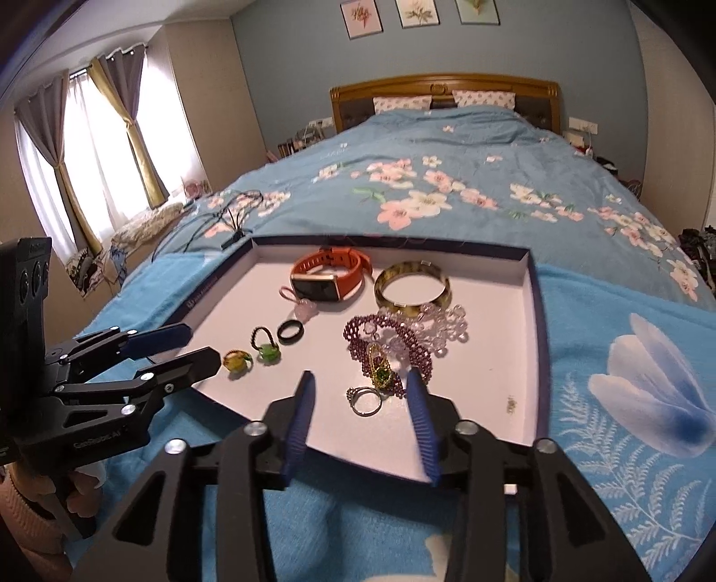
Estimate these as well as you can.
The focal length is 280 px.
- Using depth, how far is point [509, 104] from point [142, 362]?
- ~2102 mm
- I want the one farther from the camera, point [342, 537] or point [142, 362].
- point [142, 362]
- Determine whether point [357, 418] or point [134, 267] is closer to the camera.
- point [357, 418]
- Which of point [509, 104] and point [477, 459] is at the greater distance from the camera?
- point [509, 104]
